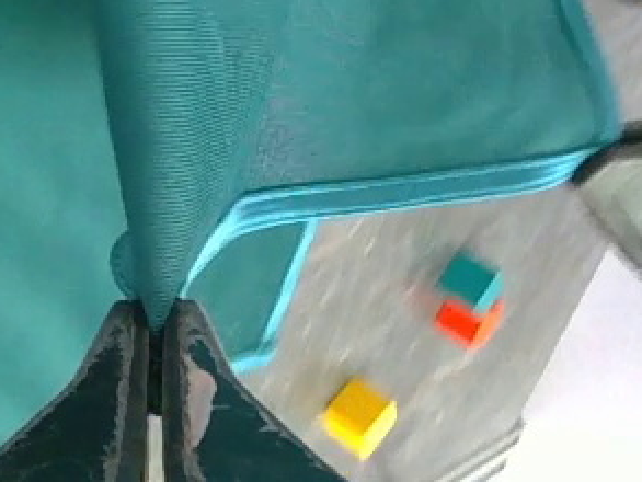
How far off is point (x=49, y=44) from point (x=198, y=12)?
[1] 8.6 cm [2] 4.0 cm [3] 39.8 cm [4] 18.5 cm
[1] 8.6 cm
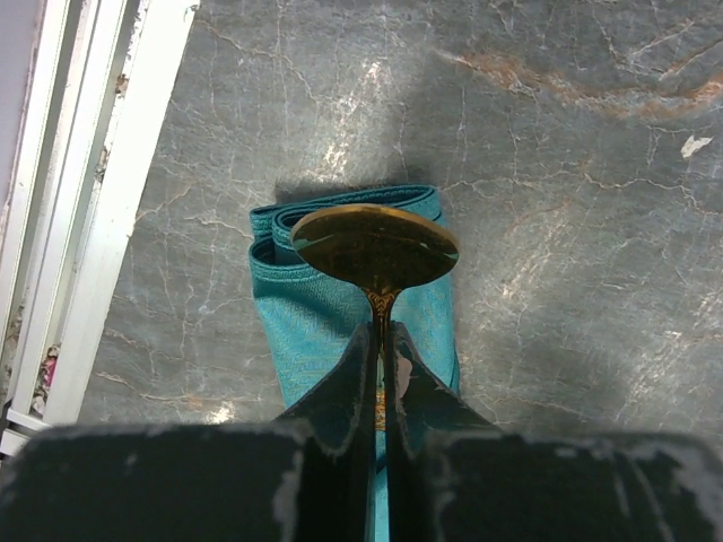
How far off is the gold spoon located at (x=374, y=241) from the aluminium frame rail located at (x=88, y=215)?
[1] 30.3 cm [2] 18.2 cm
[2] 18.2 cm
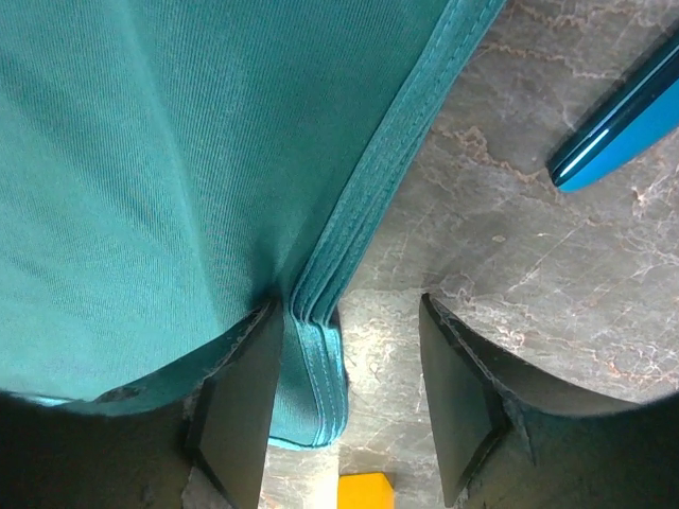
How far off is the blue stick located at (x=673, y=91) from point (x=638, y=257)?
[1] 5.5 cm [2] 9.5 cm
[1] 5.5 cm
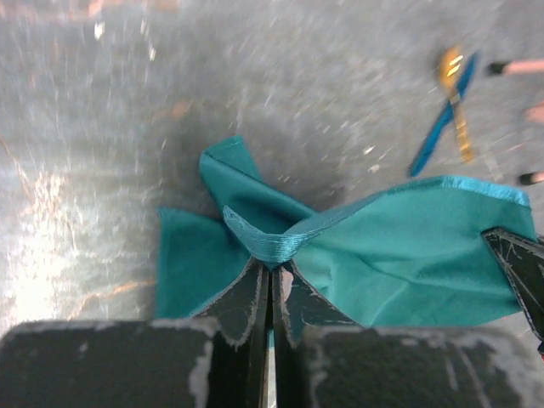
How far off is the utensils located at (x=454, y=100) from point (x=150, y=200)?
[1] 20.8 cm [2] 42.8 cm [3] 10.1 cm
[2] 42.8 cm
